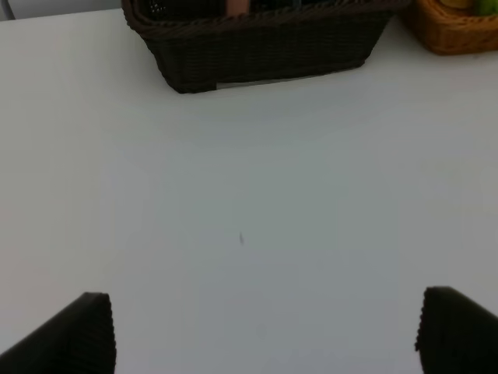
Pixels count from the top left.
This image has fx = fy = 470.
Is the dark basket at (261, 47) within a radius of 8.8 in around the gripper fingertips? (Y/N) N
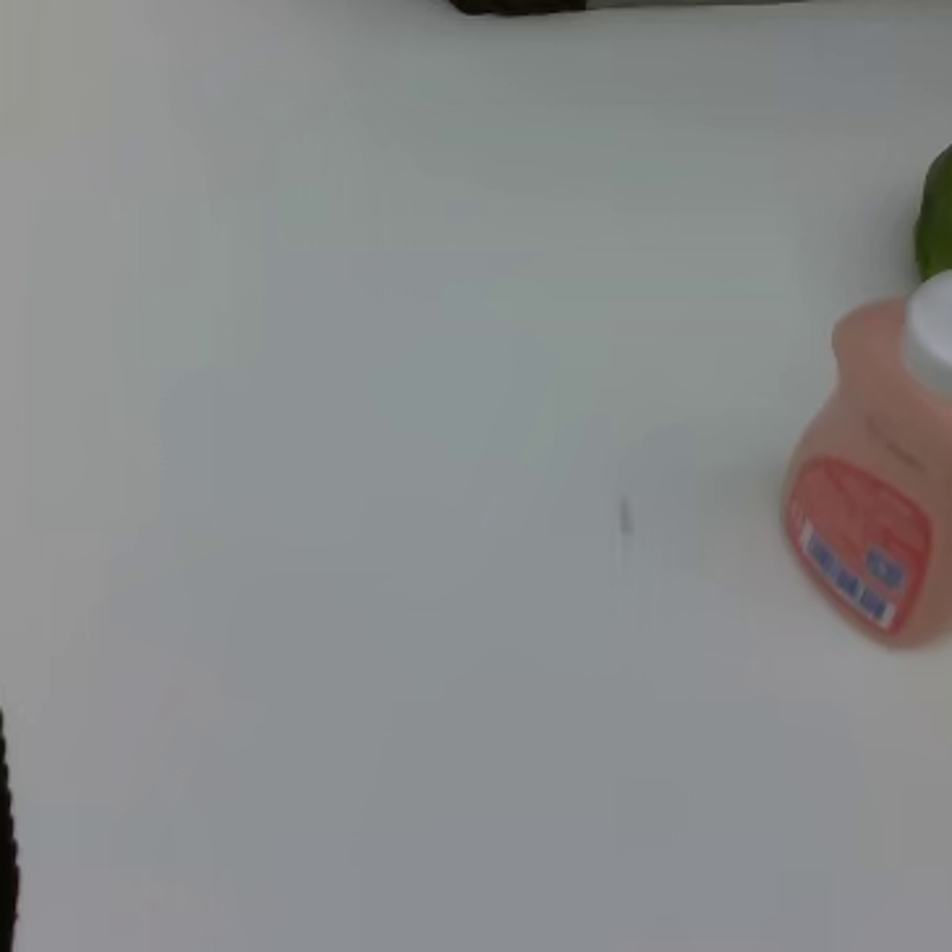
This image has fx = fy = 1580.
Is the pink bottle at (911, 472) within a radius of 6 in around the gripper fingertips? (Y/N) N
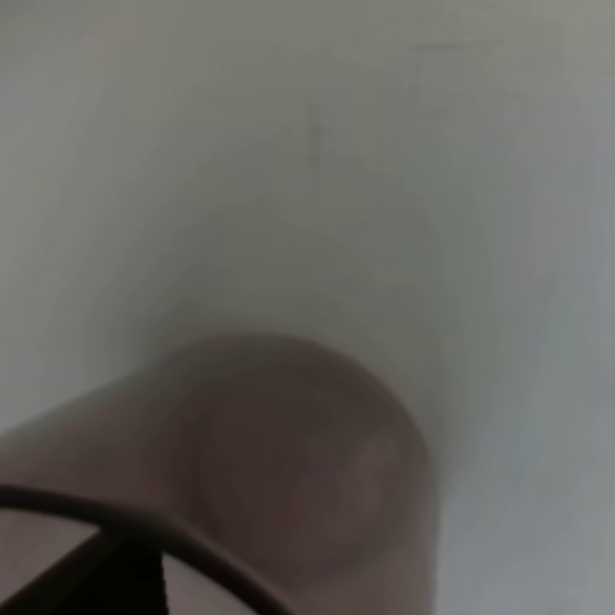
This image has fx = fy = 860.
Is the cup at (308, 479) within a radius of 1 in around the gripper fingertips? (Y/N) N
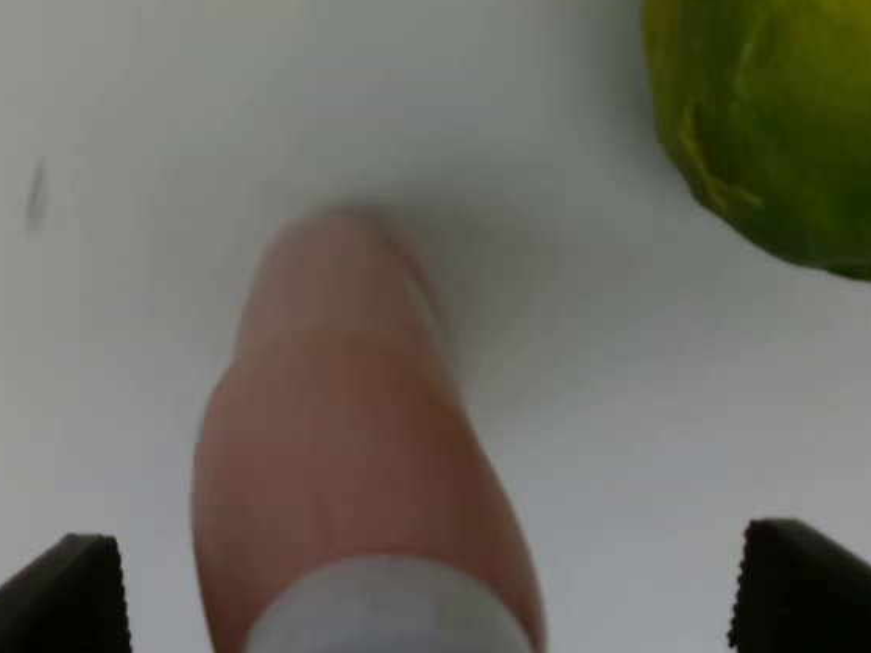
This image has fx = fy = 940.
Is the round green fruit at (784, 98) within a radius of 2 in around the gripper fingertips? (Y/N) N
